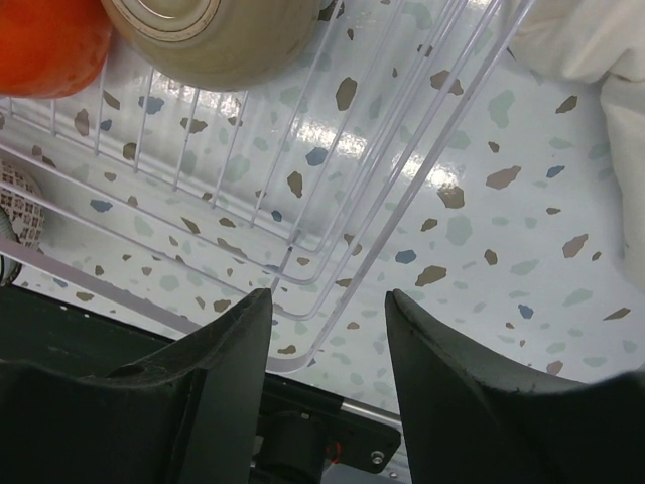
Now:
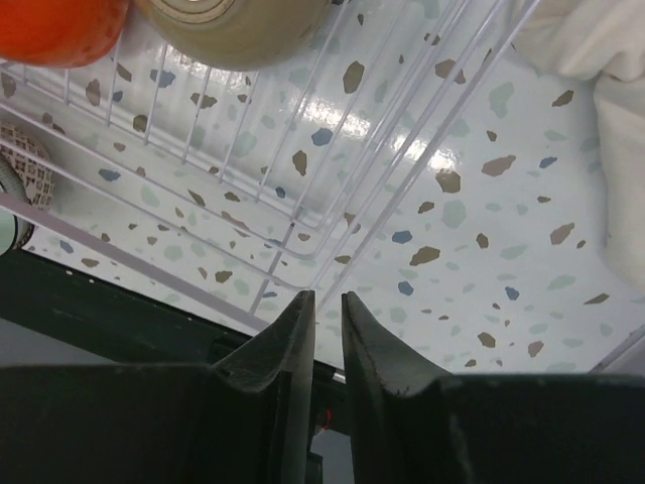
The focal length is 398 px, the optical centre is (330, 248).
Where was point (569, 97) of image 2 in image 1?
[574, 102]
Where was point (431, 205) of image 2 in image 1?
[435, 222]
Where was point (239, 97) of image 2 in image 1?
[229, 120]
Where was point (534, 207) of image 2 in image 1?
[544, 219]
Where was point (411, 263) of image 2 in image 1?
[417, 284]
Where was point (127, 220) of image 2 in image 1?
[121, 251]
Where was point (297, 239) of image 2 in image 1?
[296, 264]
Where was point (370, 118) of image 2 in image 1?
[365, 135]
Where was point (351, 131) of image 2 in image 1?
[346, 149]
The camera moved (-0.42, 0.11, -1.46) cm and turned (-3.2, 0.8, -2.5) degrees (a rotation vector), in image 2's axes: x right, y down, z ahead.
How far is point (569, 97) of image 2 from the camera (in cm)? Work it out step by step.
Same point in image 1: (574, 102)
Lens distortion: small
With the camera's turn undone = (574, 102) rotated by (3.2, -0.8, 2.5) degrees = (578, 89)
Shift in x = 578 − 569 = 9 px, too small to triangulate
Estimated depth ≈ 24.5 cm
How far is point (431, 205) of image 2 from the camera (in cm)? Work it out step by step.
Same point in image 1: (435, 222)
Lens distortion: small
With the camera's turn undone = (435, 222) rotated by (3.2, -0.8, 2.5) degrees = (431, 204)
Shift in y = 204 − 205 = -1 px, too small to triangulate
Estimated depth ≈ 29.9 cm
